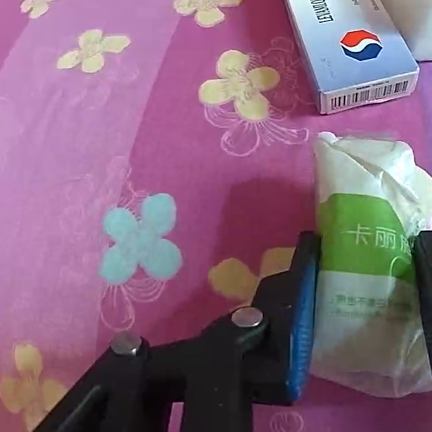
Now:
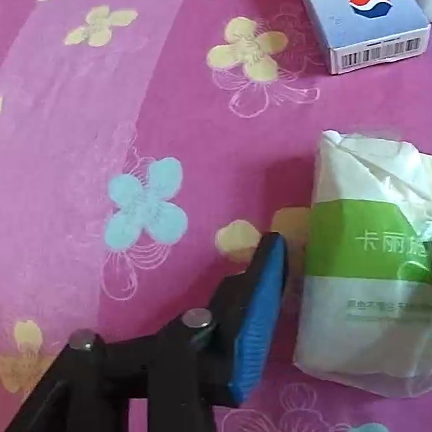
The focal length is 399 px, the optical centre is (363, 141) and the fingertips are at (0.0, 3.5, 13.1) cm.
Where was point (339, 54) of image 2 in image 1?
[329, 96]
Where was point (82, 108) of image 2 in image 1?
[76, 138]
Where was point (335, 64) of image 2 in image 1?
[325, 106]
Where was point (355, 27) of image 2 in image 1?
[345, 69]
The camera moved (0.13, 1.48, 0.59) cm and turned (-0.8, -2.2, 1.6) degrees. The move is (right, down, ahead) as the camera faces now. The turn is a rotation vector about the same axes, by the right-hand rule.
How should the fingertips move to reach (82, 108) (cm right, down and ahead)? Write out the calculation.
In image 1: (76, 138)
Lens distortion: too large to triangulate
Depth by eye ≈ 14.8 cm
Right of the camera ≈ -12.7 cm
Down from the camera ≈ -1.5 cm
Offset = (right, down, depth) − fingertips = (-12.7, -1.5, 14.8) − (0.0, 3.5, 13.1) = (-12.7, -5.0, 1.7) cm
Would closing now pinch that exact spot? no
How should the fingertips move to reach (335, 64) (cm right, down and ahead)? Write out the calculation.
In image 1: (325, 106)
Lens distortion: small
With the camera's turn undone = (325, 106) rotated by (0.8, 2.2, -1.6) degrees = (339, 101)
Shift in y = 101 − 64 = 37 px
Pixels from centre = 101 − 141 = -40 px
Depth = (focal length × move down − pixels from centre × move ahead) ÷ shift = (399 × 1.48 − (-40) × 0.59) ÷ 37 = (590.52 − (-23.6)) ÷ 37 = 614.12 ÷ 37 = 16.6 cm
Right of the camera = (x − centre x) × depth ÷ focal length = (335 − 363) × 16.6 ÷ 399 = -1.2 cm
Down from the camera = (y − centre y) × depth ÷ focal length = (64 − 141) × 16.6 ÷ 399 = -3.2 cm
Offset = (right, down, depth) − fingertips = (-1.2, -3.2, 16.6) − (0.0, 3.5, 13.1) = (-1.2, -6.7, 3.5) cm
Would closing now pinch that exact spot? no
